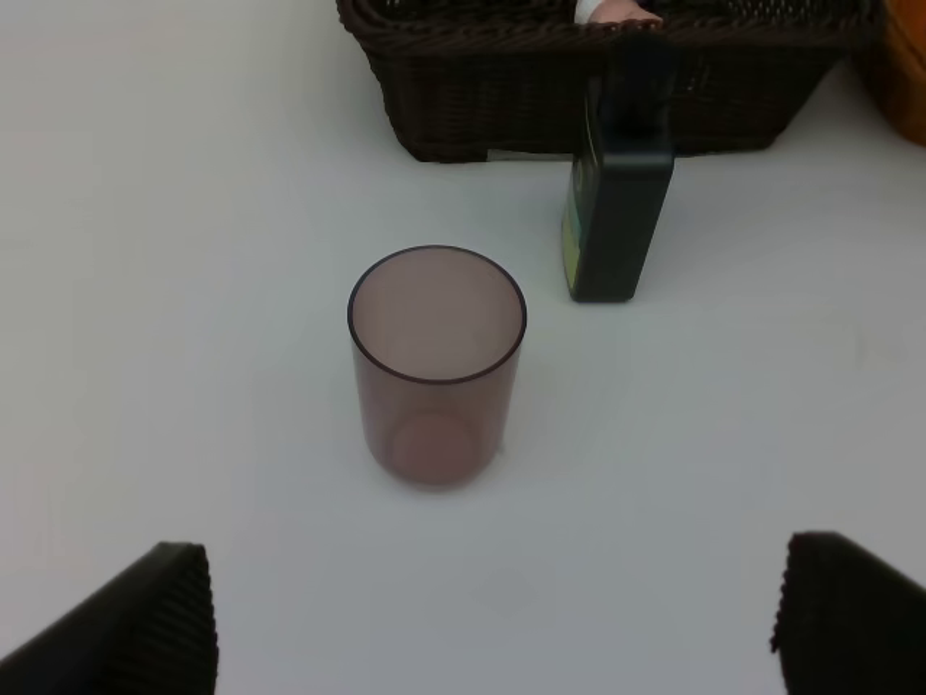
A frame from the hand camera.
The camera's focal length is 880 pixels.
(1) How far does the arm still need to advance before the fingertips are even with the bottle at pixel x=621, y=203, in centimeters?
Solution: about 29.7cm
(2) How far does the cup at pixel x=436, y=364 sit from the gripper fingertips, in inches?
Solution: about 11.4in
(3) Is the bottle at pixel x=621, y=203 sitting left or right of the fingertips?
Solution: right
